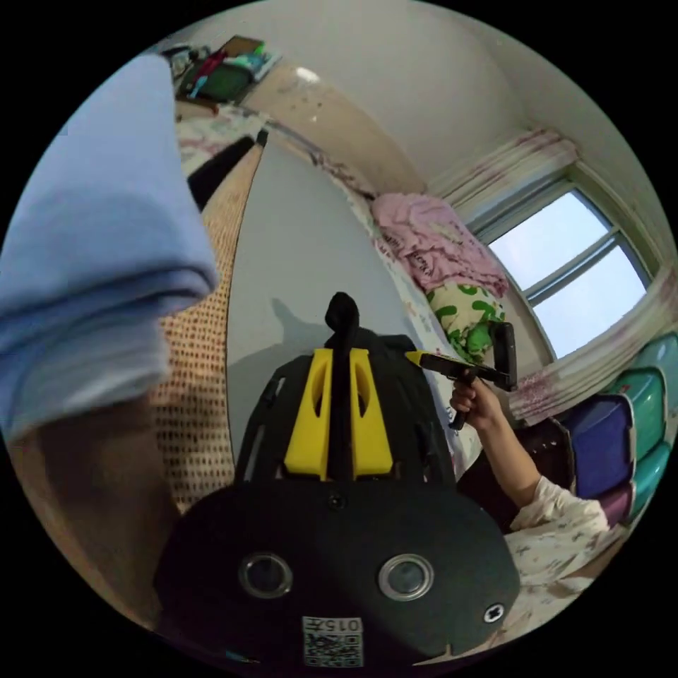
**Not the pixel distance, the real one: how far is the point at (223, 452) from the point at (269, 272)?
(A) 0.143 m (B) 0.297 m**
(B)

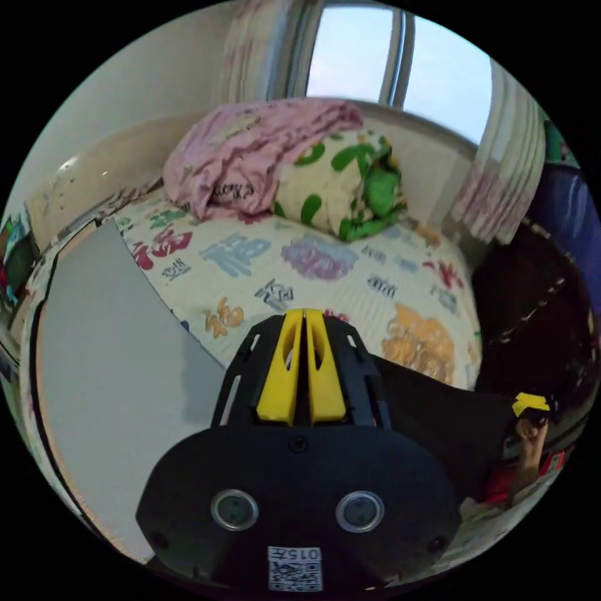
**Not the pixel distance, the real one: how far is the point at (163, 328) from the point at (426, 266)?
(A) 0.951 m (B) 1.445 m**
(A)

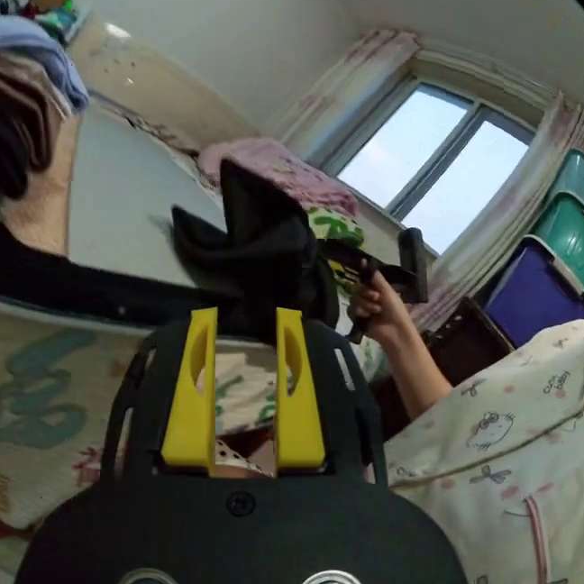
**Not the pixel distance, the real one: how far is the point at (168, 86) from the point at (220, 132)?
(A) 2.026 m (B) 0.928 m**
(B)

